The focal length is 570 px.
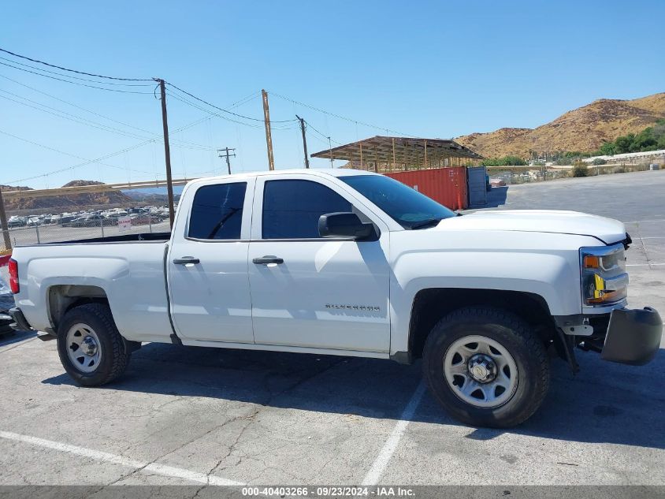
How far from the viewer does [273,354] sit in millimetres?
6269

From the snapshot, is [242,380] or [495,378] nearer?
[495,378]

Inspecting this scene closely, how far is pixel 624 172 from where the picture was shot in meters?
57.0

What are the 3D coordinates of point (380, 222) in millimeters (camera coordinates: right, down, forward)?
(367, -203, 4293)

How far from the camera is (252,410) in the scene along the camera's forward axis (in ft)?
15.5

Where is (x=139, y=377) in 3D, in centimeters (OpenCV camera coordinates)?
(-199, 132, 584)

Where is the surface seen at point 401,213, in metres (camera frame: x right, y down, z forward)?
(0.55, -0.29, 4.54)

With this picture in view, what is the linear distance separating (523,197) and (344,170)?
109 ft

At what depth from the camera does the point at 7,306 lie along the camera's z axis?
797cm

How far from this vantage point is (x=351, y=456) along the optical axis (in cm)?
379

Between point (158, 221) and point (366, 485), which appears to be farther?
point (158, 221)

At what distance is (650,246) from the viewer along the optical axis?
40.0ft

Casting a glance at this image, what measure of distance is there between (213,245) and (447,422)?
7.85 feet

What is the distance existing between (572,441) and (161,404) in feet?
10.9

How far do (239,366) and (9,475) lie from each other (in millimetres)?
2436

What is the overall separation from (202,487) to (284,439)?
0.76m

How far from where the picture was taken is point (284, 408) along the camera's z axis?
4.71m

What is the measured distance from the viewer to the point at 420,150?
148 ft

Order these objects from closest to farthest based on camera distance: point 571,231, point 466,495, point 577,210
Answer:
point 466,495 < point 571,231 < point 577,210

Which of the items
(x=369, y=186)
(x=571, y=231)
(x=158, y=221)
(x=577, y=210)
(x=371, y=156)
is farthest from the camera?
(x=371, y=156)

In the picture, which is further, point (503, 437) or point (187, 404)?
point (187, 404)

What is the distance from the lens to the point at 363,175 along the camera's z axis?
5.04 m

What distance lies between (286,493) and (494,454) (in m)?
1.36
